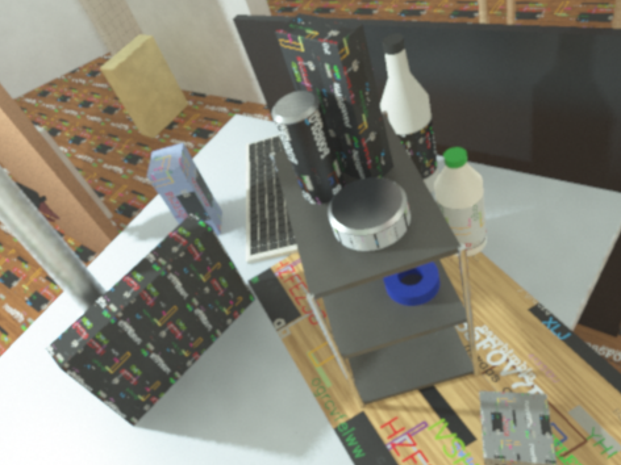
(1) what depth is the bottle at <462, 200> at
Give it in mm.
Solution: 789 mm
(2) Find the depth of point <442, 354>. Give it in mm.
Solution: 776 mm
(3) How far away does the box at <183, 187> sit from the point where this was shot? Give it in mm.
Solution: 967 mm
